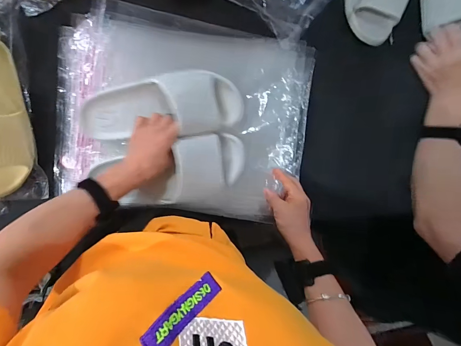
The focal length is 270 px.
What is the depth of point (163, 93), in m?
0.421
